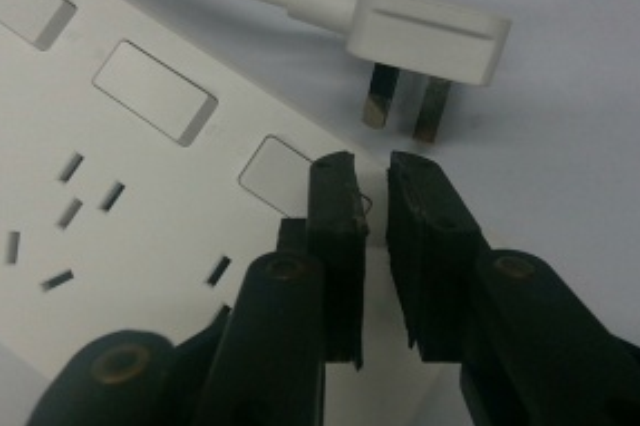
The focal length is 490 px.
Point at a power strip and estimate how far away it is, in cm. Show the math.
Location: (83, 166)
Endpoints: (20, 353), (209, 53)
Size in pixels = √((209 − 20)² + (353 − 53)²) = 355 px
Actual size ≈ 8.3 cm
Distance from the camera = focal length × actual size / size in pixels = 490 × 8.3 / 355 = 11.5 cm
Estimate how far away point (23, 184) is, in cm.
11.6
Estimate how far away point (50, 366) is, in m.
0.112
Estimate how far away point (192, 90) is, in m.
0.116
